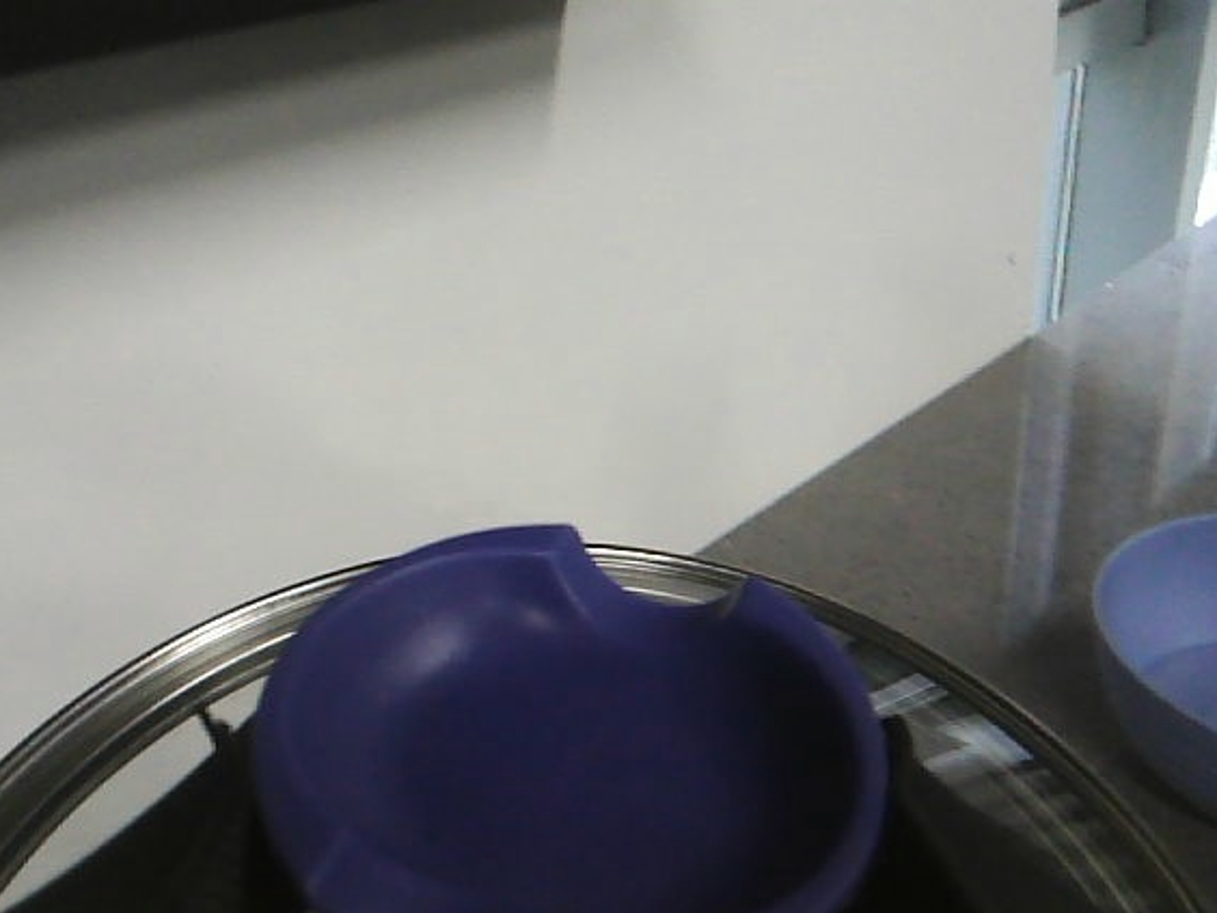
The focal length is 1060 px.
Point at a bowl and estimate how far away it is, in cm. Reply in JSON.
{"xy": [575, 793], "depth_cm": 10.9}
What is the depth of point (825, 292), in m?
0.57
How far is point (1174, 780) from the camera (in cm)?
38.0
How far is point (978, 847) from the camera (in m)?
0.09
